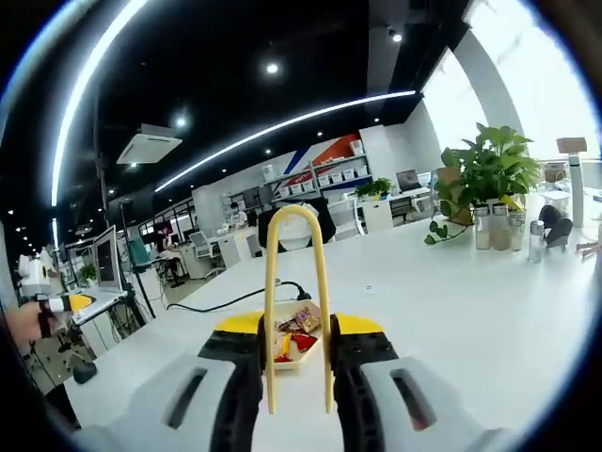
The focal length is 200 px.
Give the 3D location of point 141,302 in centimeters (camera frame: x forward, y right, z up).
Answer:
(143.2, -159.7, -79.6)

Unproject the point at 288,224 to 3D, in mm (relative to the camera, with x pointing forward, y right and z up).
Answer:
(1209, -61, 1)

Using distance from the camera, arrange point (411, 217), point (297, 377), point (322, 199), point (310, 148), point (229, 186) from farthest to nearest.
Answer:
1. point (229, 186)
2. point (310, 148)
3. point (411, 217)
4. point (322, 199)
5. point (297, 377)

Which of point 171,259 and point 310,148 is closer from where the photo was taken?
point 171,259

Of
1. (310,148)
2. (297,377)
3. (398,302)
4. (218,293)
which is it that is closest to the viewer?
(297,377)

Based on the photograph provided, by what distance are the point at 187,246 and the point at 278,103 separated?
3.335 m

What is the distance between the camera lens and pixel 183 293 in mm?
2972

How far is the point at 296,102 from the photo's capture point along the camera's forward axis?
3101 mm

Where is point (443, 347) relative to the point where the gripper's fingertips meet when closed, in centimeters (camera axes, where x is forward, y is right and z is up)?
(5.6, 19.6, -12.1)

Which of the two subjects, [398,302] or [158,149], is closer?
[398,302]

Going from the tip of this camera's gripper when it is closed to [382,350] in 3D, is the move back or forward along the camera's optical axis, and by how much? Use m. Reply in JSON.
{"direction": "back", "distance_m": 0.066}

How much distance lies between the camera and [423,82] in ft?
7.534

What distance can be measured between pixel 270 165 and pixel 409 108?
12.845 ft

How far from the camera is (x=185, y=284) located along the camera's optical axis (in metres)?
3.528

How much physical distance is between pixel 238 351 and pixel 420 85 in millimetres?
4188

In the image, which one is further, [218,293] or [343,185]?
[343,185]

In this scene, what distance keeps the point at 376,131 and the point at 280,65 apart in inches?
125.96

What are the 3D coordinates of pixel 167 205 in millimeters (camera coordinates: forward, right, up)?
(5060, -3948, 573)

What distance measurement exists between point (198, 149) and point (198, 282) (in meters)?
2.847

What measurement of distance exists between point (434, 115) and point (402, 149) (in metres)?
1.565

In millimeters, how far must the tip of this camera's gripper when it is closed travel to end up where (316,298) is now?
380

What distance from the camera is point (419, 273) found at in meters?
0.424

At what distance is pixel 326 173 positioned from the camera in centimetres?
483.7

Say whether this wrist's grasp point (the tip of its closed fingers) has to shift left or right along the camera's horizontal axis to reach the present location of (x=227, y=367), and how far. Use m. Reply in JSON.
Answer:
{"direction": "left", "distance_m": 0.036}

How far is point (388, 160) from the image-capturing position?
14.096ft

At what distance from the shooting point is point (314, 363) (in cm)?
25.4

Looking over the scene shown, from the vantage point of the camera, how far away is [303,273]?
0.685 metres
